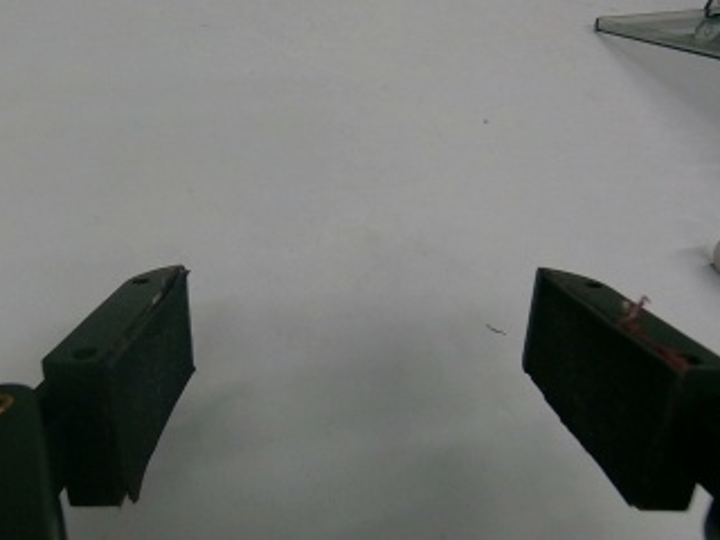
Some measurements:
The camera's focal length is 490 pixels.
(1) Please report the distance between the lens and the spot at pixel (149, 208). Measure in inches.
Solution: 5.5 inches
(2) So how far away from us is the spot at pixel (266, 275) in this picture (inches)?
Solution: 5.2 inches
(3) Where along the depth axis is the spot at pixel (608, 28), counting from the camera (inches)?
Solution: 10.0 inches
(4) From this vantage point, how far off is the spot at pixel (613, 336) (inches)?
Solution: 3.1 inches
(5) Report the depth value at the spot at pixel (547, 226). Measure in inches.
Solution: 6.5 inches
